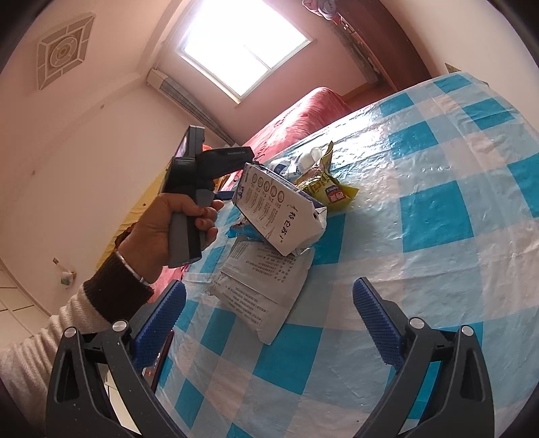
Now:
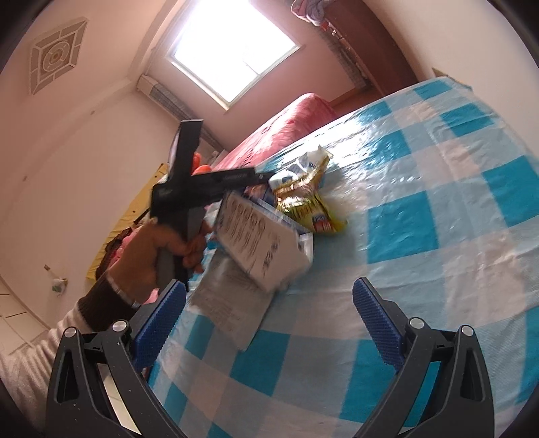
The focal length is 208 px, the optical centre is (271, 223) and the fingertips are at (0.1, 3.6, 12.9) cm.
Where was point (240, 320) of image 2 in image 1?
[265, 311]
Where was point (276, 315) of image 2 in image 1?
[305, 307]
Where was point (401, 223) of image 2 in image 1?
[435, 211]
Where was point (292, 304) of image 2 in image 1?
[325, 295]
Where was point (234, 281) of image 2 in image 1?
[259, 269]
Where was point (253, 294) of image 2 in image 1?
[280, 284]
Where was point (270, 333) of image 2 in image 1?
[299, 326]
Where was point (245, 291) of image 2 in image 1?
[271, 280]
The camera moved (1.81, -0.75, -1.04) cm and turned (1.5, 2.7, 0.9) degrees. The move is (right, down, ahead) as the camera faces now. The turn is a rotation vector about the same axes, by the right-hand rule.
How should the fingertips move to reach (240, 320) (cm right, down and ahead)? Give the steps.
In image 1: (265, 311)
Lens distortion: too large to triangulate
Depth ≈ 17.6 cm
Right of the camera ≈ -2.8 cm
Down from the camera ≈ 9.0 cm
Offset = (right, down, depth) - fingertips = (-2.8, 9.0, 17.6) - (0.1, 3.6, 12.9) = (-2.9, 5.4, 4.7) cm
Would closing now pinch that exact spot? no
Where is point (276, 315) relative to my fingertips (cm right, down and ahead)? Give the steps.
In image 1: (305, 307)
Lens distortion: too large to triangulate
Depth ≈ 17.0 cm
Right of the camera ≈ 0.4 cm
Down from the camera ≈ 8.1 cm
Offset = (right, down, depth) - fingertips = (0.4, 8.1, 17.0) - (0.1, 3.6, 12.9) = (0.3, 4.5, 4.1) cm
Would closing now pinch that exact spot? no
